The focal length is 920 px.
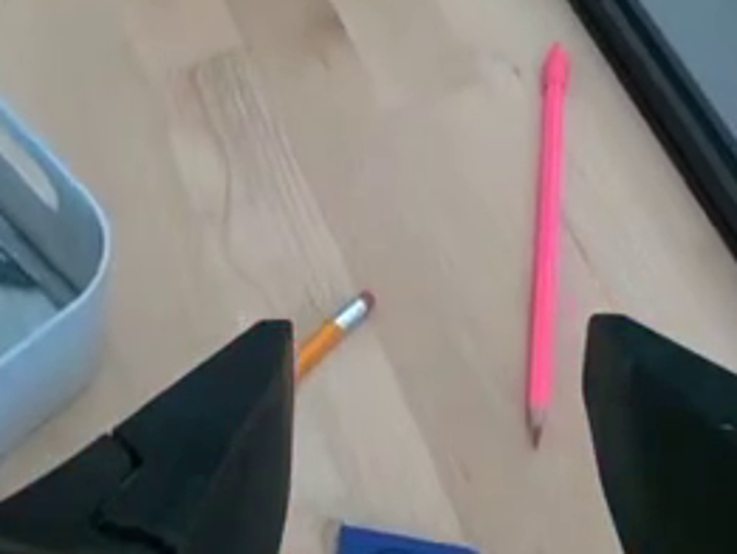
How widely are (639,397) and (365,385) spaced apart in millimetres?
250

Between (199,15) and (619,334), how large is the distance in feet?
1.107

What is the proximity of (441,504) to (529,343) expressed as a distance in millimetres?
71

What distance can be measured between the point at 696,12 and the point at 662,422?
5.634 feet

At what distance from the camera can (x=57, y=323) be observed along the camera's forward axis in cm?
24.5

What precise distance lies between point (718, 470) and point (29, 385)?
0.229 meters

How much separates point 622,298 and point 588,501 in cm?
8.4

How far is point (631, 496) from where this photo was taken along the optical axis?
9.4 cm

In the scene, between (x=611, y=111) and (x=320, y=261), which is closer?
(x=320, y=261)

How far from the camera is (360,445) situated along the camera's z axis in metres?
0.328

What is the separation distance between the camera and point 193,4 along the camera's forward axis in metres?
0.399

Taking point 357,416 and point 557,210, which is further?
point 557,210

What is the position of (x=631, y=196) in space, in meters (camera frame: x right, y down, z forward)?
(0.112, -0.035, 0.392)

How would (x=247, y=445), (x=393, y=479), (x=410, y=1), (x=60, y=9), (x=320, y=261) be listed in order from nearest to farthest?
(x=247, y=445) → (x=393, y=479) → (x=320, y=261) → (x=60, y=9) → (x=410, y=1)

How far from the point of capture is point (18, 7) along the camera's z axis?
1.257ft

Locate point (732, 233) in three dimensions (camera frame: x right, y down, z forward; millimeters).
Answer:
(153, -19, 386)

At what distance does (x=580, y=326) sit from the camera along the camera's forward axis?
14.23 inches

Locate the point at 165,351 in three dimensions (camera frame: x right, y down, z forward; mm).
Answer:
(-73, 26, 330)

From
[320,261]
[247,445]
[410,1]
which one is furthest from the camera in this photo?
[410,1]

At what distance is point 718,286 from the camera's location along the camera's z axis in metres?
0.379

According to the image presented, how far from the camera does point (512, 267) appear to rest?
369mm

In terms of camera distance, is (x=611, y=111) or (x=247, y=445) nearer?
(x=247, y=445)

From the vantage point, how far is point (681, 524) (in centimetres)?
8.4
